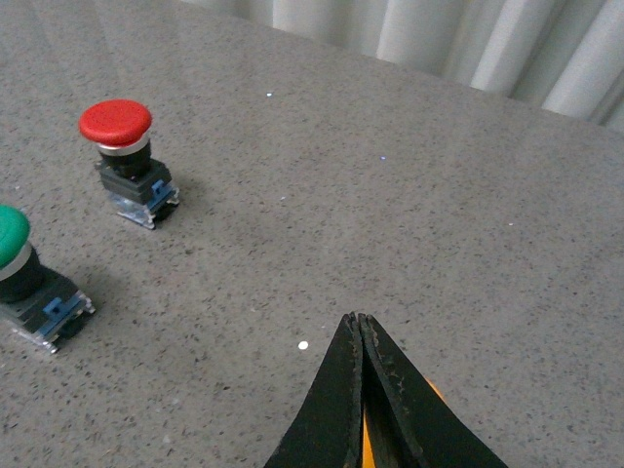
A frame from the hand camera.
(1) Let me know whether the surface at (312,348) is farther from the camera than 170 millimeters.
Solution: Yes.
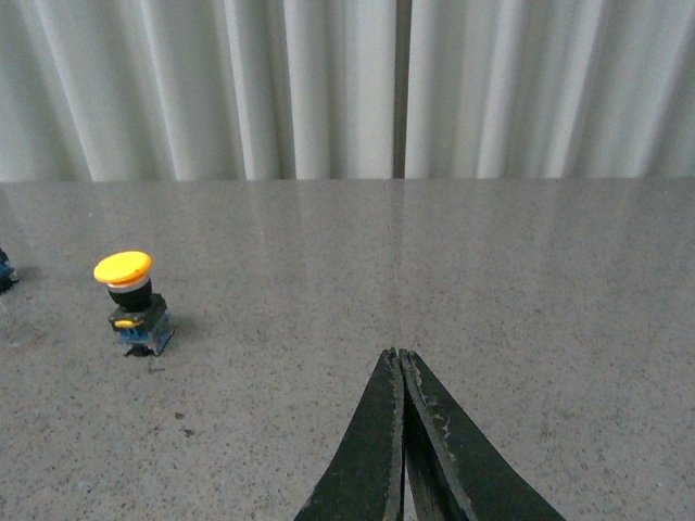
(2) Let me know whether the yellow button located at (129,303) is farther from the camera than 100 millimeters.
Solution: Yes.
